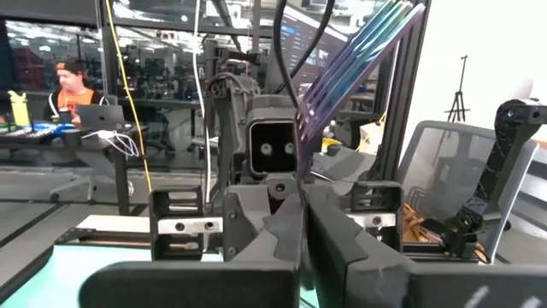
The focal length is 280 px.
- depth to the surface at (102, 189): 2.8 m
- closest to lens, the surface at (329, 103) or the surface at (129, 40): the surface at (329, 103)
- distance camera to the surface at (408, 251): 0.7 m
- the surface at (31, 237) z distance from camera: 2.0 m
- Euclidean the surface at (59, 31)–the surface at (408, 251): 3.9 m
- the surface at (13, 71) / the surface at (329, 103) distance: 4.2 m
